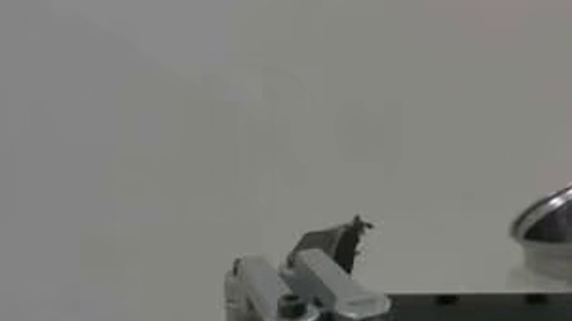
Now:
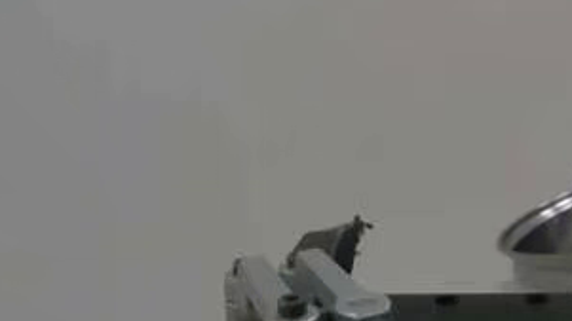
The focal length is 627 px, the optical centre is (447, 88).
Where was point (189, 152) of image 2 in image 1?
[203, 139]
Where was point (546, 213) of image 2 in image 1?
[555, 202]
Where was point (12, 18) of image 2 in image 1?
[30, 6]
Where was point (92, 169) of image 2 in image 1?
[109, 155]
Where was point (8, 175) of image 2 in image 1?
[28, 161]
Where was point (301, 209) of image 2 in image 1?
[313, 195]
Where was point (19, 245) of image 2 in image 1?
[40, 229]
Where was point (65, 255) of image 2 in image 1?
[84, 238]
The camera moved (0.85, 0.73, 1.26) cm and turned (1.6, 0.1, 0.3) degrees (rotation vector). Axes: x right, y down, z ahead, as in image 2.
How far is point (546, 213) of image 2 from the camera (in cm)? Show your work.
In image 1: (555, 202)
Lens distortion: small
Without the rotation = (555, 202) rotated by (-1.6, -0.1, -0.3) degrees = (555, 220)
Shift in x = 555 - 546 = 9 px, too small to triangulate
Depth by eye ≈ 45.5 cm
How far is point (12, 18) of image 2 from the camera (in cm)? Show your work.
In image 1: (30, 6)
Lens distortion: too large to triangulate
Depth by eye ≈ 63.3 cm
